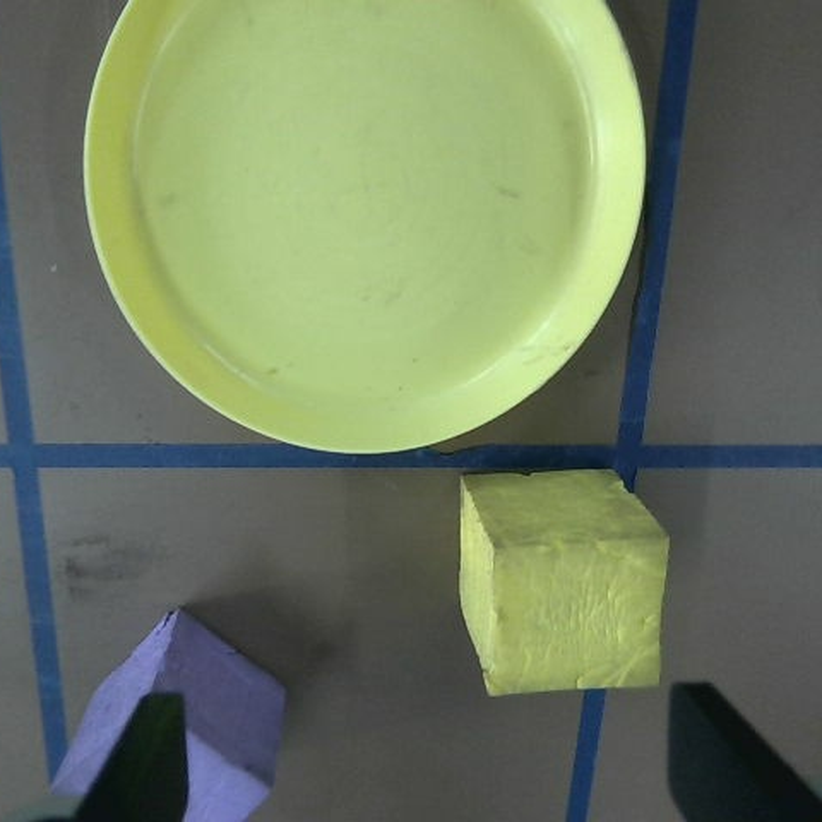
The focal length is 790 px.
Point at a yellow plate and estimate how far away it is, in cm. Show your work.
Pixel: (363, 206)
Edge pixels: (91, 226), (636, 226)
Apparent size = 636 − 91 = 545 px
Actual size ≈ 18.3 cm
Distance = focal length × actual size / apparent size = 790 × 18.3 / 545 = 26.5 cm
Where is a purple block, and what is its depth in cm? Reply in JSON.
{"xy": [233, 701], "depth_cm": 31.0}
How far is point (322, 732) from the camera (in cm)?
35.2
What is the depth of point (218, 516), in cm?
31.7
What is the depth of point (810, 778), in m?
0.369
